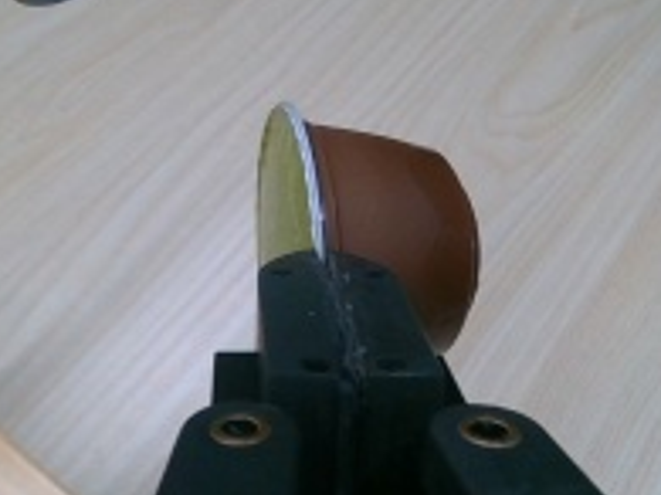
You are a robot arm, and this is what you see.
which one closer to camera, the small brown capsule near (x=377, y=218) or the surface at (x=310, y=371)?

surface at (x=310, y=371)

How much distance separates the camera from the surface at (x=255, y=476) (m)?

0.065

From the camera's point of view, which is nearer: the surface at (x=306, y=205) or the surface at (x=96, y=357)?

surface at (x=306, y=205)

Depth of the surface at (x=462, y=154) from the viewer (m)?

0.316

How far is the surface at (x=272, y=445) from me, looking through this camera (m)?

0.069

